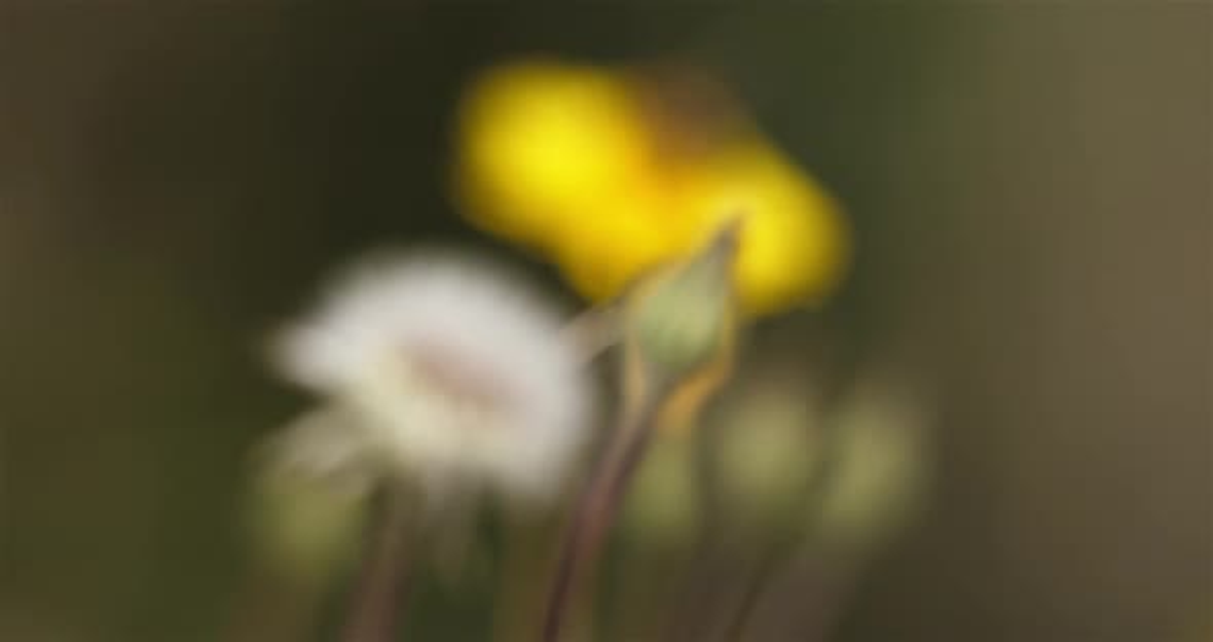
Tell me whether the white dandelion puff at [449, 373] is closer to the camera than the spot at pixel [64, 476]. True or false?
True

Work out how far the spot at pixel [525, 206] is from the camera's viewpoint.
Approx. 20.3 centimeters

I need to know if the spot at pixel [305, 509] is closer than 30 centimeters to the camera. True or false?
True

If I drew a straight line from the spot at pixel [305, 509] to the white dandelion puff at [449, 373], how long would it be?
Approx. 1.4 centimeters

